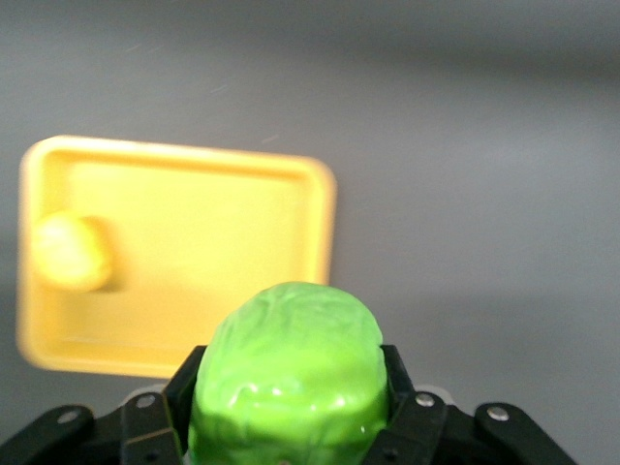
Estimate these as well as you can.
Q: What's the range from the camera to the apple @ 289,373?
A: Approx. 12 centimeters
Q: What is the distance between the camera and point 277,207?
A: Approx. 44 centimeters
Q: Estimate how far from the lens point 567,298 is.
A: Approx. 48 centimeters
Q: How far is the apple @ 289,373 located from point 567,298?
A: Approx. 49 centimeters
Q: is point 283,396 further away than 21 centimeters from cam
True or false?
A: False
